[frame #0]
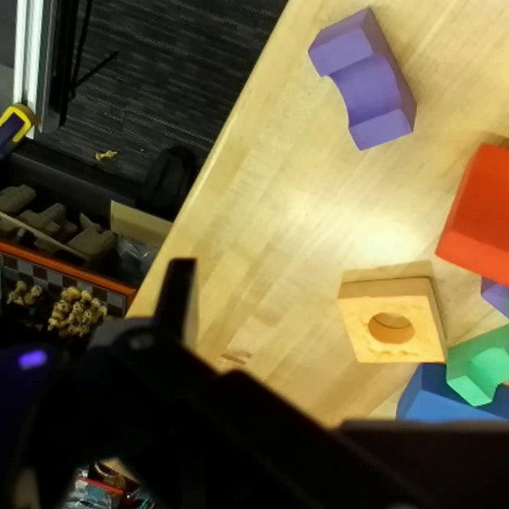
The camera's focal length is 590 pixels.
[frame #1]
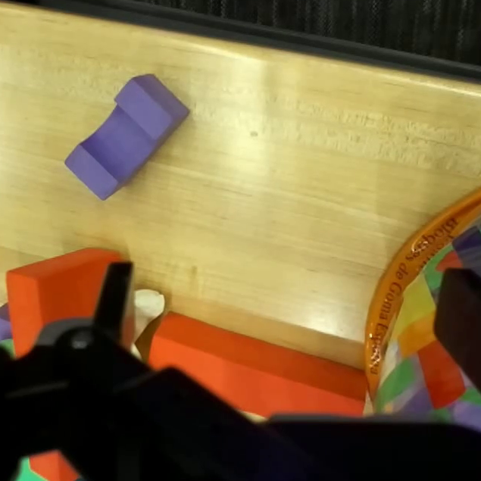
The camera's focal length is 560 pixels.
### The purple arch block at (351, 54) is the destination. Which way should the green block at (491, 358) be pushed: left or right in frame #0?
Left

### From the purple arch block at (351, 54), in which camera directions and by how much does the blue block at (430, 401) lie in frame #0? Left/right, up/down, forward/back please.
Right: 0.098m, down: 0.261m, forward: 0.171m

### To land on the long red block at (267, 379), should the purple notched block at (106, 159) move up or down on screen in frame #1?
Down

